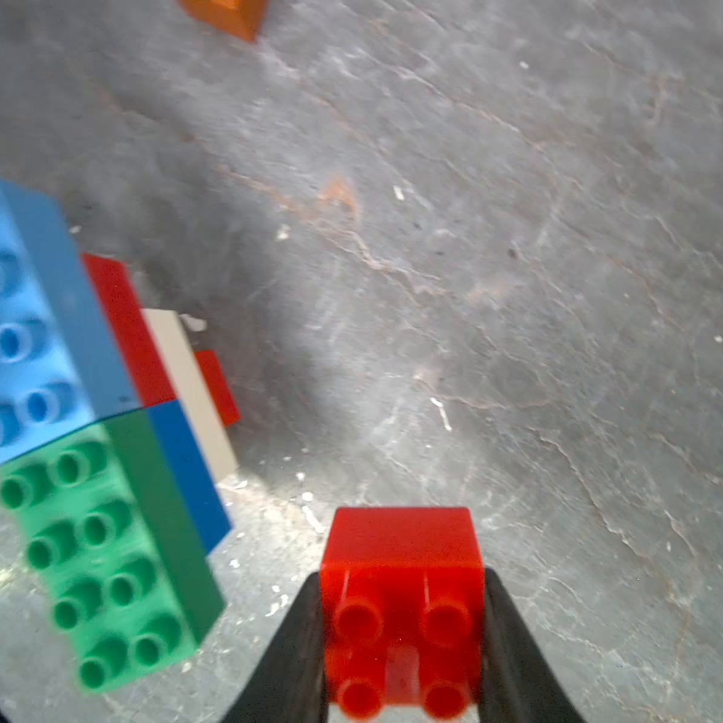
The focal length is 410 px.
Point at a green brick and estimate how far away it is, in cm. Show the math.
Location: (91, 495)
Endpoints: (64, 437), (162, 667)
Span in pixels = sqrt((162 - 64)^2 + (667 - 437)^2) = 250 px
True span: about 6.1 cm
Depth = focal length * true span / span in pixels = 410 * 6.1 / 250 = 10.0 cm
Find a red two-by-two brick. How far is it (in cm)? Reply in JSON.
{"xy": [400, 573], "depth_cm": 7.8}
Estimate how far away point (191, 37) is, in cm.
17.3
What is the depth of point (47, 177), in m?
0.178
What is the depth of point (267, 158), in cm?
17.5
